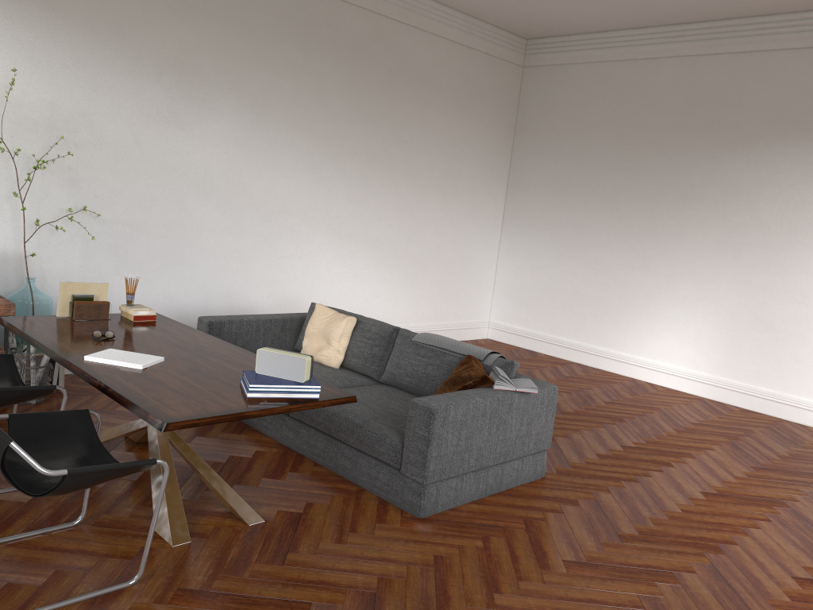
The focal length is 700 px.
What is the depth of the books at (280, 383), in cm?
345.0
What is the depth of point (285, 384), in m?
3.44
